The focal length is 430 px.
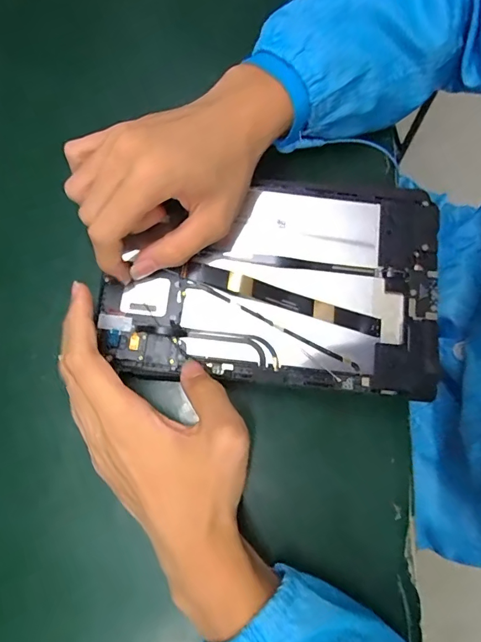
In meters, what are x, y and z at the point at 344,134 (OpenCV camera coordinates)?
(0.083, -0.150, 0.345)

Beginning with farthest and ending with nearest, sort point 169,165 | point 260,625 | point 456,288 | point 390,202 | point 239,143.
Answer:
1. point 456,288
2. point 390,202
3. point 239,143
4. point 169,165
5. point 260,625

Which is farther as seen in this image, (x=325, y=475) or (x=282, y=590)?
(x=325, y=475)

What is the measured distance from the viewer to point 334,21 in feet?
0.985

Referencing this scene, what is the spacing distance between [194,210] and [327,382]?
0.487 ft

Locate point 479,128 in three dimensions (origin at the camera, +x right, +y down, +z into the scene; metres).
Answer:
(0.434, -0.351, 0.780)

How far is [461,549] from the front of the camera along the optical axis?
442mm

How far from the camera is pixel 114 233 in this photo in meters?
0.262

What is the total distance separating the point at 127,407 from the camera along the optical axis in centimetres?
24.4

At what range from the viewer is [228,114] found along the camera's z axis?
28.6 centimetres

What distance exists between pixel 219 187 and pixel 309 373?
0.458 feet

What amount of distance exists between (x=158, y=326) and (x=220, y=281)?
0.179 ft

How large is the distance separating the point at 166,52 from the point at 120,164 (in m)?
0.487

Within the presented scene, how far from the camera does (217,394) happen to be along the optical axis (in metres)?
0.258

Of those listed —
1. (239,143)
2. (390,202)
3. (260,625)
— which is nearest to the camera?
(260,625)

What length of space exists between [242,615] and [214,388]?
0.398 feet

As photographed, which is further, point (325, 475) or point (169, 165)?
point (325, 475)

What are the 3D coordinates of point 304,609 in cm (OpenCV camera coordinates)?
(3.5, 15.8, 23.5)

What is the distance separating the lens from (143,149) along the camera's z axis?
0.856 ft

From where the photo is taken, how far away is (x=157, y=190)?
10.24 inches

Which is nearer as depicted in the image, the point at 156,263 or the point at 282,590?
the point at 282,590

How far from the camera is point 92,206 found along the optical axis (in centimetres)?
27.9

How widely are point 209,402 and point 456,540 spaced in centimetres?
35.1
